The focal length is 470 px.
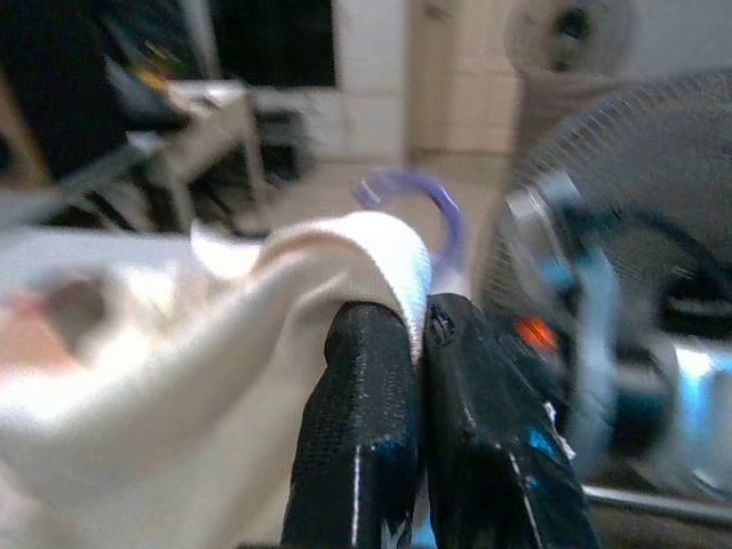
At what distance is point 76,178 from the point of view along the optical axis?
2.945 ft

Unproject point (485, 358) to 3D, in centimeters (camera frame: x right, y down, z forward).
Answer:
(1.7, 1.2, 6.8)

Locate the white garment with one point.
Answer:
(230, 344)

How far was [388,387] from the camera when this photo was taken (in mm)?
63

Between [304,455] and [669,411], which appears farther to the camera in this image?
[669,411]

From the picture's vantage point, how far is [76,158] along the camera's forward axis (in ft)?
2.93

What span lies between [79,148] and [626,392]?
101.8 centimetres

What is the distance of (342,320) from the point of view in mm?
78

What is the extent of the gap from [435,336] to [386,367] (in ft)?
0.04

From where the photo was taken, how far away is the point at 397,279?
3.18 inches

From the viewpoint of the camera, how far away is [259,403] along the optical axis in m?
0.10

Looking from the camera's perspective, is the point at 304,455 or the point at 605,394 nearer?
the point at 304,455

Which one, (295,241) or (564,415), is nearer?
(295,241)

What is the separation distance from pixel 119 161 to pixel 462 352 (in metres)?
1.10

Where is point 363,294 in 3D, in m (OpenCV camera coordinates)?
(-0.001, 0.003, 0.082)

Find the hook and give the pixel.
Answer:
(451,221)

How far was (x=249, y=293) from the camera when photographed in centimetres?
9.6

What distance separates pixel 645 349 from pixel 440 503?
0.561 ft

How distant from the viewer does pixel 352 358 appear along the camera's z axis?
68 millimetres
